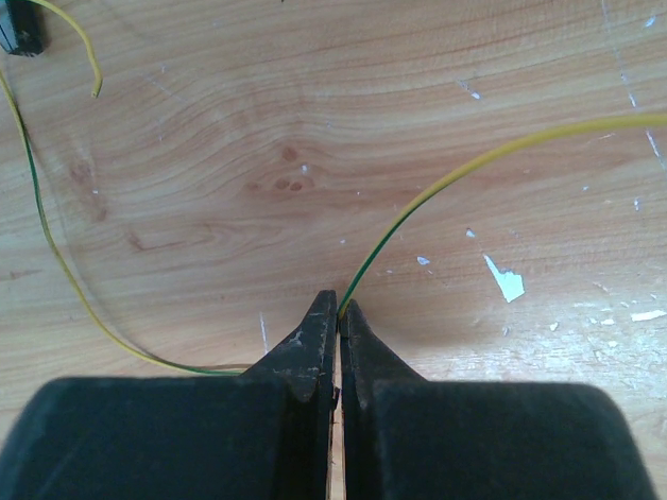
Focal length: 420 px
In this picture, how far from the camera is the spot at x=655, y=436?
13.4 centimeters.
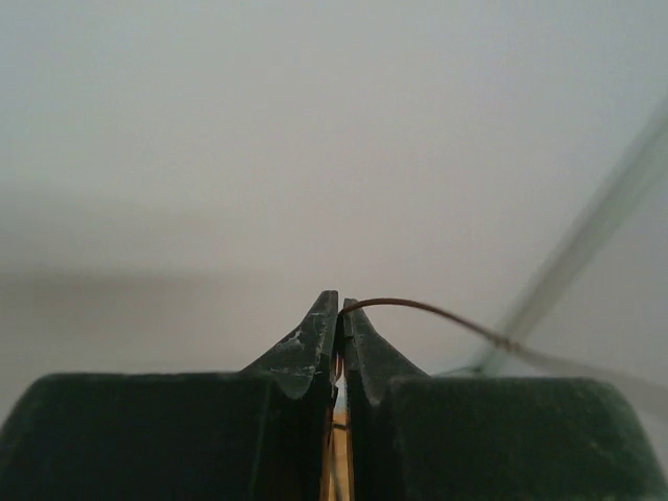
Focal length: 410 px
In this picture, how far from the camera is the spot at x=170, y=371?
31.9 centimeters.
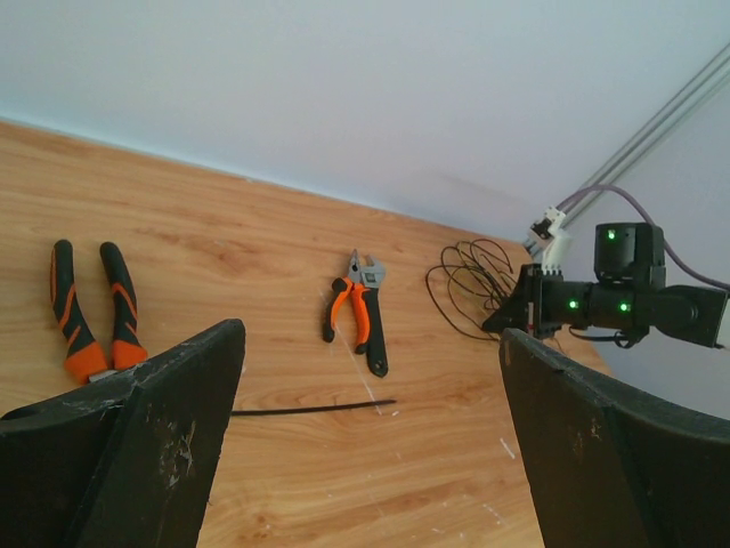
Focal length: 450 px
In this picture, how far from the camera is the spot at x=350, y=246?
63.1 centimeters.
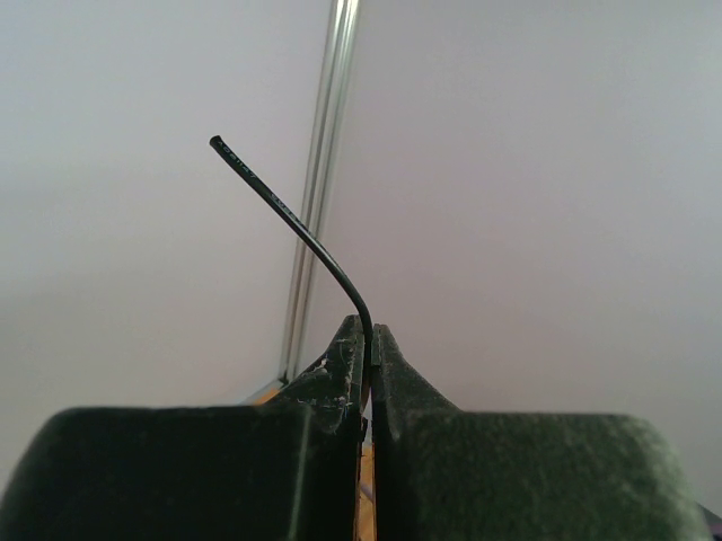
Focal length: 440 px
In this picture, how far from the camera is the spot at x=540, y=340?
69.5 centimeters.
